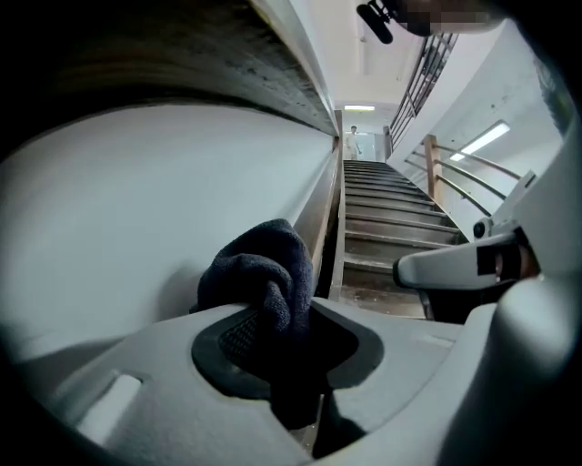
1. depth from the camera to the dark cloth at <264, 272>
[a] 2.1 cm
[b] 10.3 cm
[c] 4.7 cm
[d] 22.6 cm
b
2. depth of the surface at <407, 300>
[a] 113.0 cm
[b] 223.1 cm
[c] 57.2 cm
c
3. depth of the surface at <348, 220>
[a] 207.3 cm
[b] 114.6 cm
b
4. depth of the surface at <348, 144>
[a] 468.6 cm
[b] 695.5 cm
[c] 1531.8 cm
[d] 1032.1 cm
a
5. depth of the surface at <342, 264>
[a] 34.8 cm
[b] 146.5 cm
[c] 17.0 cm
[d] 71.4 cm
d
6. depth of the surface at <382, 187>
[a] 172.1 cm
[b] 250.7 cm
a
